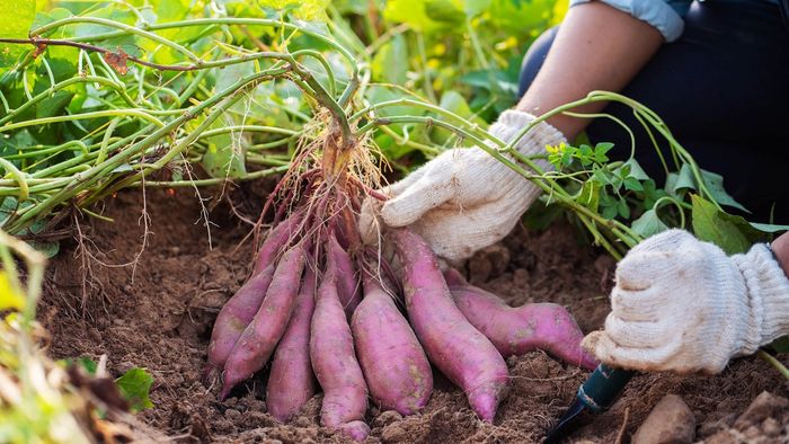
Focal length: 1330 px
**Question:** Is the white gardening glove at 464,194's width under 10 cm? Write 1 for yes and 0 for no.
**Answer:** 1

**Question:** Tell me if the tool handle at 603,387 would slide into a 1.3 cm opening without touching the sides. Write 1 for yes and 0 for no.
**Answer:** 0

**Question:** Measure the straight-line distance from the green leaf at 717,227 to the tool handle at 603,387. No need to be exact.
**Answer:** 18 cm

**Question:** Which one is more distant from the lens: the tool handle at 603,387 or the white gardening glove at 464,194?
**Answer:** The white gardening glove

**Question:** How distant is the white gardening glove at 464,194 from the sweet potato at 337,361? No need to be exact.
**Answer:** 19 cm

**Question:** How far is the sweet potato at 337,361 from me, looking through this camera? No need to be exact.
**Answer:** 101 cm

